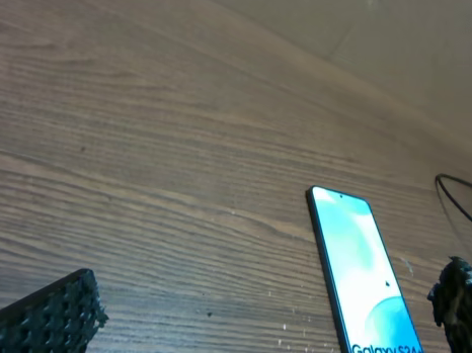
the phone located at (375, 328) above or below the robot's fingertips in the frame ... below
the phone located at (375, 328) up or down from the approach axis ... down
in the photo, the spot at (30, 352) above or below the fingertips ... below
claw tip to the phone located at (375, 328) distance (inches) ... 8
